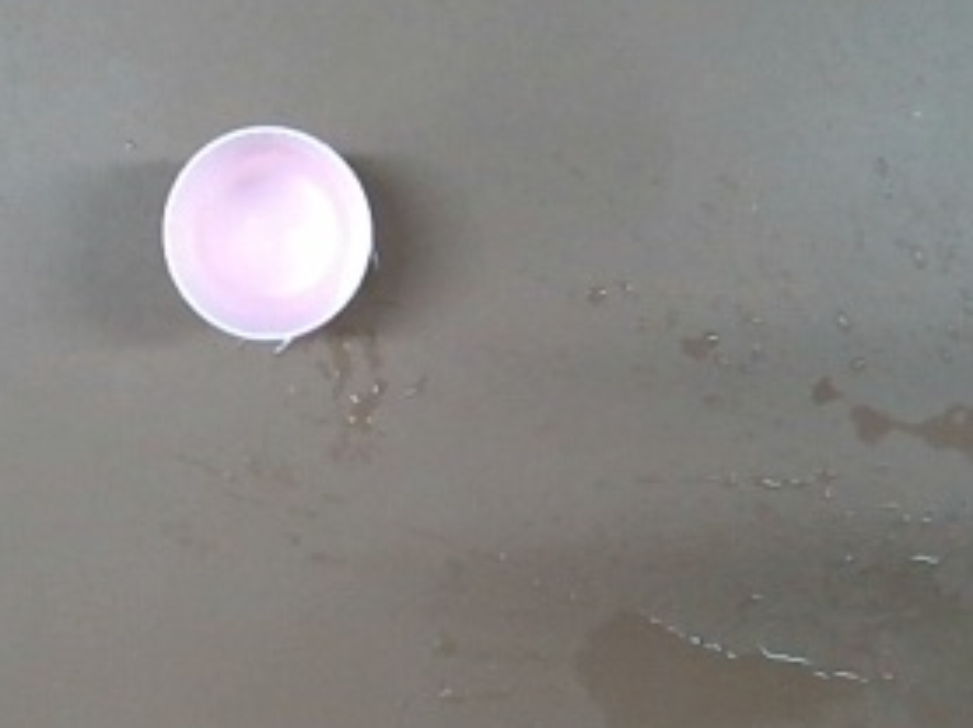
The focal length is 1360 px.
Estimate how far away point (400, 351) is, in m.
0.582
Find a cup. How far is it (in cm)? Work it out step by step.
Pixel: (271, 232)
Opposite edges: (267, 127), (267, 344)
Apparent span = 344 − 127 = 217 px
True span ≈ 8.0 cm
Depth = focal length × true span ÷ apparent span = 1360 × 8.0 ÷ 217 = 50.1 cm
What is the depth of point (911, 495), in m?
0.589
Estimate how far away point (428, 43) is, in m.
0.559
